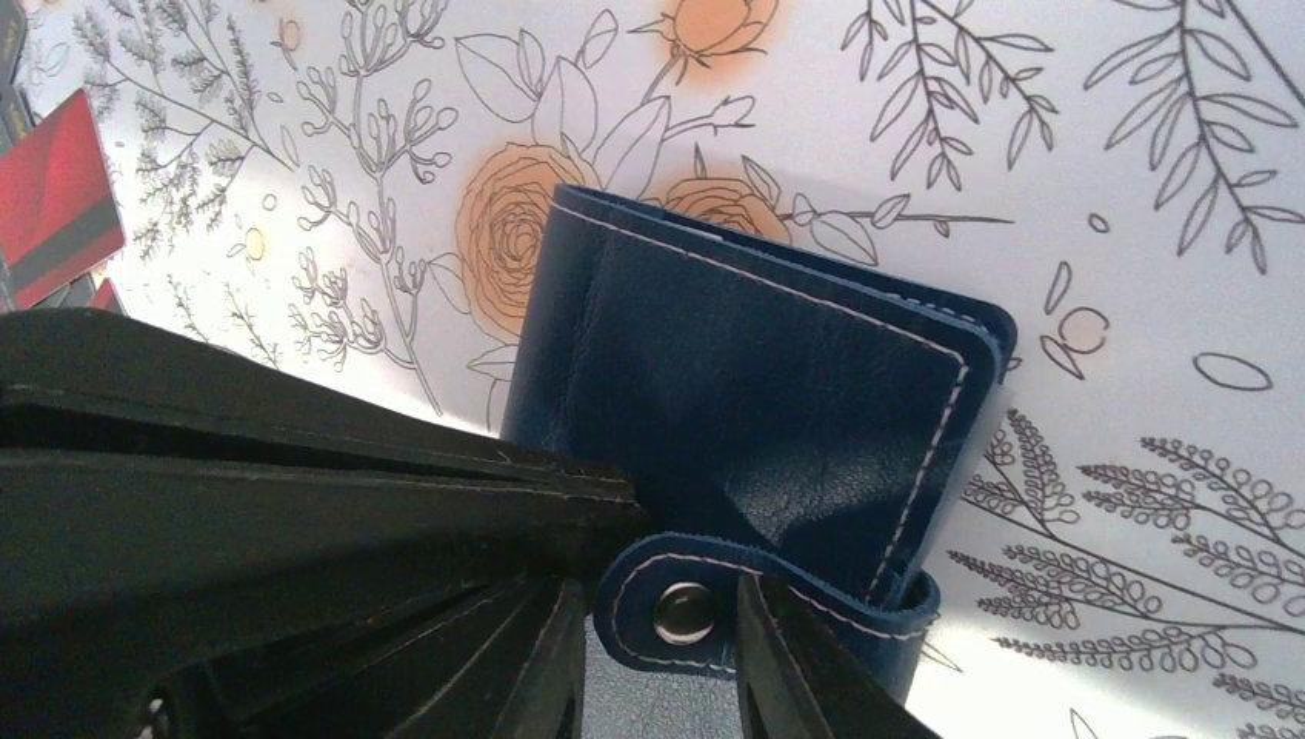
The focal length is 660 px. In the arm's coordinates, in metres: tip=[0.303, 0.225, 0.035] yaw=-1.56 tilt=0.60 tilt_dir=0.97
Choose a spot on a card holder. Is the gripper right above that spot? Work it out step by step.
Card holder: at (750, 370)
Where the gripper would land: (668, 610)
Gap right in the picture ≈ 0.008 m
Gap up in the picture ≈ 0.035 m
Picture right, in the arm's axes = (cos(yaw), sin(yaw)) = (cos(-1.56), sin(-1.56)) = (0.011, -1.000)
Picture up, in the arm's axes = (-sin(yaw), cos(yaw)) = (1.000, 0.011)
Move = gap right · picture right + gap up · picture up = 0.008 · (0.011, -1.000) + 0.035 · (1.000, 0.011) = (0.035, -0.008) m
New position = tip + move = (0.303, 0.225) + (0.035, -0.008) = (0.338, 0.217) m
Distance to move = √(0.035² + (-0.008)²) = 0.036 m
Lined up (within 0.02 m)? 0.036 ≥ 0.02, so no
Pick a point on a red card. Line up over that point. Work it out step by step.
Red card: at (60, 230)
Where the gripper would land: (668, 610)
Gap right in the picture ≈ -0.259 m
Gap up in the picture ≈ 0.073 m
Picture right, in the arm's axes = (cos(yaw), sin(yaw)) = (cos(-1.56), sin(-1.56)) = (0.011, -1.000)
Picture up, in the arm's axes = (-sin(yaw), cos(yaw)) = (1.000, 0.011)
Move = gap right · picture right + gap up · picture up = -0.259 · (0.011, -1.000) + 0.073 · (1.000, 0.011) = (0.070, 0.260) m
New position = tip + move = (0.303, 0.225) + (0.070, 0.260) = (0.373, 0.485) m
Distance to move = √(0.070² + 0.260²) = 0.269 m
Lined up before moving (within 0.02 m)? 0.269 ≥ 0.02, so no
